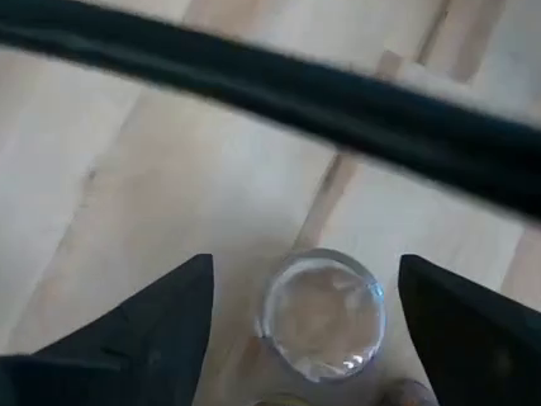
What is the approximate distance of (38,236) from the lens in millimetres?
174

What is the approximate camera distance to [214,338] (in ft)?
0.557

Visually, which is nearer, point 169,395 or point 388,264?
point 169,395

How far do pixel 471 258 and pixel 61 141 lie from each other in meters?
0.186

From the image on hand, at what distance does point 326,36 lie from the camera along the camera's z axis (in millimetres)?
188

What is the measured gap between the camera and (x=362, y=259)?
17.5 cm

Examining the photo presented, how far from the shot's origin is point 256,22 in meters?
0.188

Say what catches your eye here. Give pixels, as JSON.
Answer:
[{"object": "small clear glass jar", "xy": [324, 314]}]

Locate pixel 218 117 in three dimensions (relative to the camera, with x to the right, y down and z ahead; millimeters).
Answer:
(-23, -38, 182)

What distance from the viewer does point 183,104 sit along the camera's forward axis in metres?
0.182

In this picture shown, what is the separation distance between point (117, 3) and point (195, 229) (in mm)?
112

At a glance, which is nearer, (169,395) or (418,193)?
(169,395)

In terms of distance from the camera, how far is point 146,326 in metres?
0.066

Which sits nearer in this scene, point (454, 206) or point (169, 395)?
point (169, 395)

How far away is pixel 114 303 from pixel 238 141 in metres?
0.087

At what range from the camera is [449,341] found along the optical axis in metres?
0.081

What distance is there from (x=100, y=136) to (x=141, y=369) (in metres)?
0.142

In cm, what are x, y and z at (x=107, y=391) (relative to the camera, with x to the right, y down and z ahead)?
(-2.1, 2.4, 5.1)
